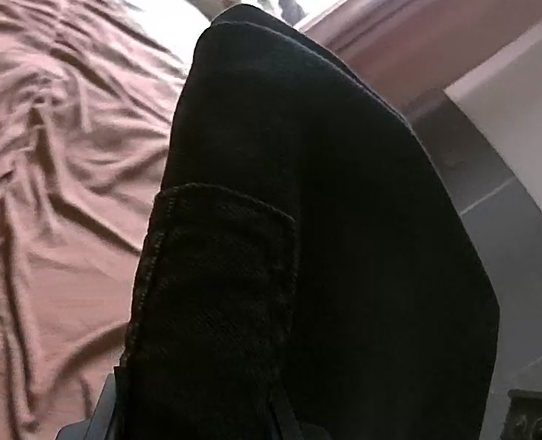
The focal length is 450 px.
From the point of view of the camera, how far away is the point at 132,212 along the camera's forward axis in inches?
19.76

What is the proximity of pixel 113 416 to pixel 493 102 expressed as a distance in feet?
7.38

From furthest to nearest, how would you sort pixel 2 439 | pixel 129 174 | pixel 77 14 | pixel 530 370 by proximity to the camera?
pixel 530 370, pixel 77 14, pixel 129 174, pixel 2 439

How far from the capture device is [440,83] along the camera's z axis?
6.580 feet

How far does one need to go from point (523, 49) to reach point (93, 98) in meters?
2.21

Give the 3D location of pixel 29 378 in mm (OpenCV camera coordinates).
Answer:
(-158, 104, 256)

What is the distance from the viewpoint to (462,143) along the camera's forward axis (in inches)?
76.92

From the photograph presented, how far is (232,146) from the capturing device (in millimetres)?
118

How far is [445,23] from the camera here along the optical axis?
1724mm

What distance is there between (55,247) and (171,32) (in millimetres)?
826

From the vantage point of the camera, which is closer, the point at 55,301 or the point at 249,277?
the point at 249,277

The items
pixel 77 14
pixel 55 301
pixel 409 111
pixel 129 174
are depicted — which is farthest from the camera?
pixel 409 111

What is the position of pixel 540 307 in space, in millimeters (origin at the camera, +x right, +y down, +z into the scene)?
(1027, 288, 1462)

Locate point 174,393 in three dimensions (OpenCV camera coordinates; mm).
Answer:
(-20, 37, 91)

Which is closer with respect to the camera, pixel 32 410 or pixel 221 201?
pixel 221 201

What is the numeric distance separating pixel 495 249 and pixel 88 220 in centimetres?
165.9

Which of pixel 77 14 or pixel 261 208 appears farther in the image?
pixel 77 14

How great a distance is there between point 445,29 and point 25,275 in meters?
1.95

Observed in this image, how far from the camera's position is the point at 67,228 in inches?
15.06

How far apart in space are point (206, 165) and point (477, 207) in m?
1.90

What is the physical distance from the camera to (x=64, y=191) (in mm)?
409

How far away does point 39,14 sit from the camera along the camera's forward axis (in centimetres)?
54.2

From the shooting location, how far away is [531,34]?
1.92 metres
